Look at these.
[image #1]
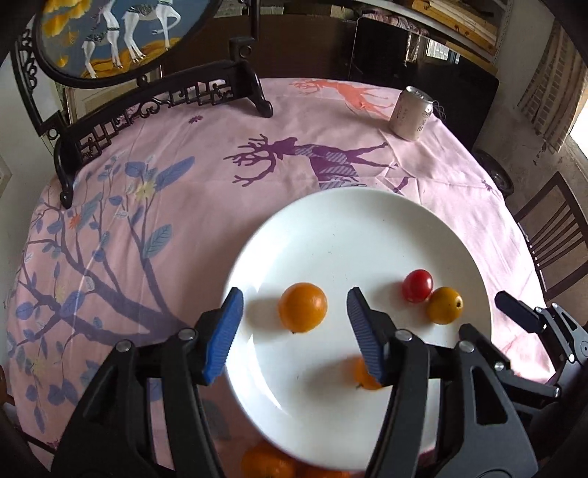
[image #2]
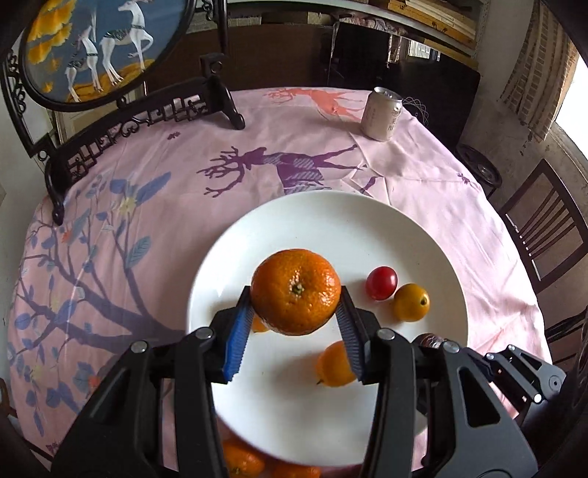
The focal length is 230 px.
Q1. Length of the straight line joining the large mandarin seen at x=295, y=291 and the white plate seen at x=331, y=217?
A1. 0.148 metres

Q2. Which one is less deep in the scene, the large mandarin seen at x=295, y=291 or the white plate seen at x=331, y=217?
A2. the large mandarin

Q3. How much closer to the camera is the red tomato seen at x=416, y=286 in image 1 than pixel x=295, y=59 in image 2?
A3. 0.613 metres

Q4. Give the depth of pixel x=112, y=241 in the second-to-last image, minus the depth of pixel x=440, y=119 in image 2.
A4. -0.832 metres

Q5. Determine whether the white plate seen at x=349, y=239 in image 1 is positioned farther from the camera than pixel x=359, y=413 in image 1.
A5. yes

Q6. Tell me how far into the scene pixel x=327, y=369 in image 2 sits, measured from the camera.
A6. 0.140 metres

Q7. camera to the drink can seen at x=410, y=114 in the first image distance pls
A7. 0.306 metres

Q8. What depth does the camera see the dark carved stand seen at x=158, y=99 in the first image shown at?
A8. 0.278 metres

